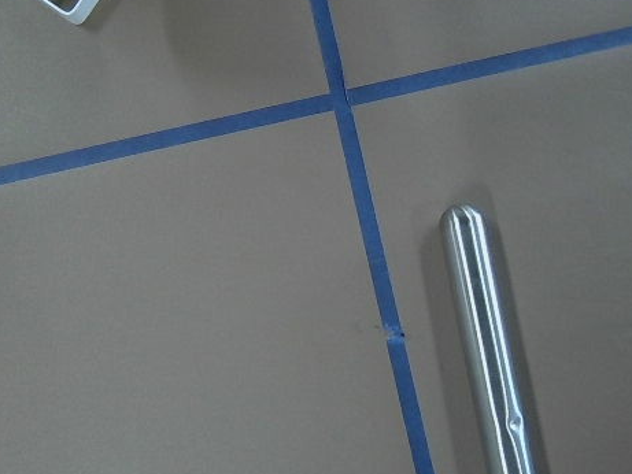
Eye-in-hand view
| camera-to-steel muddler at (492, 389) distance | 33.9 cm. |
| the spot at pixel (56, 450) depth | 35.7 cm. |
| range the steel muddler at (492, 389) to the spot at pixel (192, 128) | 22.1 cm. |
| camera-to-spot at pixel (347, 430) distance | 35.4 cm. |
